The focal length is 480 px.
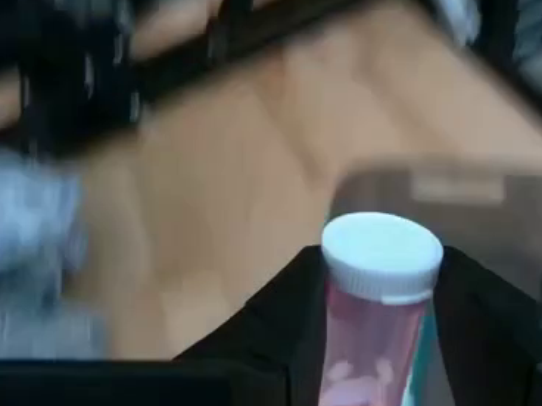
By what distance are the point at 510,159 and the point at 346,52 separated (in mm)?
206

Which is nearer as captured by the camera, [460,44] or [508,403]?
[508,403]

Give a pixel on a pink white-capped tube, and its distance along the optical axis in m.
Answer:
[371, 321], 0.100 m

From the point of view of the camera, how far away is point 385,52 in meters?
0.46

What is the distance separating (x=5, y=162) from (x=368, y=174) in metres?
0.27

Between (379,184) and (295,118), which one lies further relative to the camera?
(295,118)

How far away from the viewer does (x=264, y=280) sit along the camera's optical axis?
36.3cm

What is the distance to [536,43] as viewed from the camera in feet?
1.97

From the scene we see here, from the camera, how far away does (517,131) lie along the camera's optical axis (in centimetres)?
36.8

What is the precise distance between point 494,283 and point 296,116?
0.38 m

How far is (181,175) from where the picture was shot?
0.45 meters

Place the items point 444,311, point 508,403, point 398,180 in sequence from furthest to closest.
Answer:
point 398,180 → point 444,311 → point 508,403

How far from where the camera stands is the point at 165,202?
43.6cm

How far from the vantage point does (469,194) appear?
28.4 cm

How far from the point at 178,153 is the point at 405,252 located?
386 mm

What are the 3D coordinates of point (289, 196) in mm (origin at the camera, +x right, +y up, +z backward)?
(16, 6, -399)

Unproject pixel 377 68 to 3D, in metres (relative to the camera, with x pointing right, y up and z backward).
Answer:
(0.105, 0.132, -0.454)

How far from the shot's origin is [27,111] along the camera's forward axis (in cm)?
51.9
